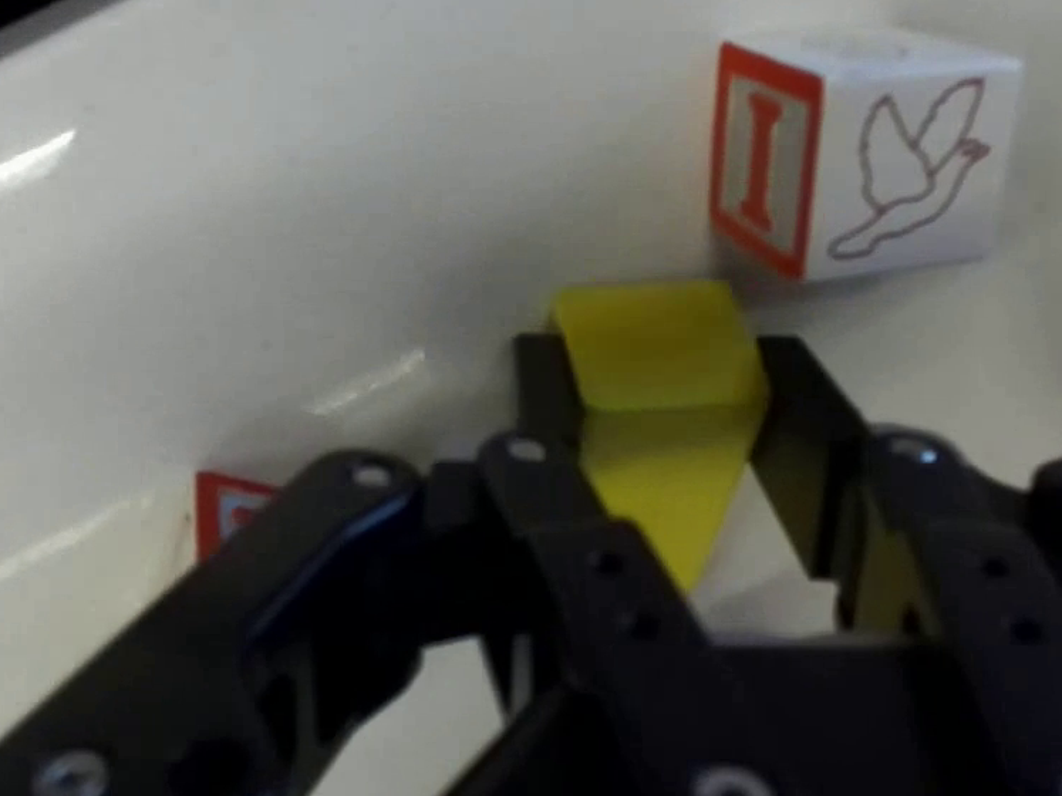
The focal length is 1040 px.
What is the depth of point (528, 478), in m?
0.121
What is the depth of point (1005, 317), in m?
0.196
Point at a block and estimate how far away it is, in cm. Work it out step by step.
Position in the image: (866, 113)
Edge pixels: (713, 146), (1007, 165)
Size in the image = √((1007 − 713)² + (165 − 146)²) = 295 px
True size ≈ 4.1 cm
Depth = focal length × true size / size in the image = 1040 × 4.1 / 295 = 14.5 cm
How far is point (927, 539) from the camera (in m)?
0.101
